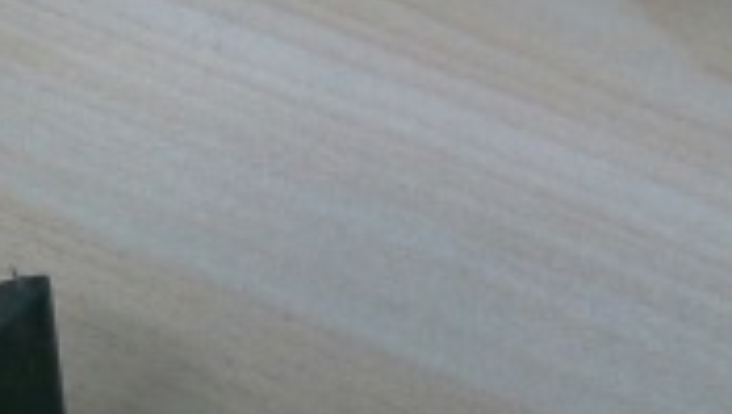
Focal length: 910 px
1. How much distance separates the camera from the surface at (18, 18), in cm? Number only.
13.1
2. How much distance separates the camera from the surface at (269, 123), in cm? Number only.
12.1
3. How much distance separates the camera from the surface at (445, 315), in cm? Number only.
10.7
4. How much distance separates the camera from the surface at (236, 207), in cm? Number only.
11.5
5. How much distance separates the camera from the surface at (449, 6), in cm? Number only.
12.9
